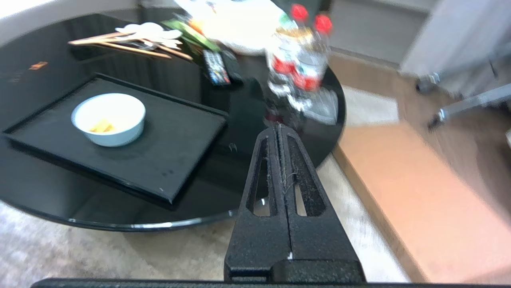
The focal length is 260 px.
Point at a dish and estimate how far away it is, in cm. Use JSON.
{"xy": [108, 119], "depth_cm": 51.3}
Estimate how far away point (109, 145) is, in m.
0.483
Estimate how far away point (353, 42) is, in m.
2.285
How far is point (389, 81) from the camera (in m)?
1.777
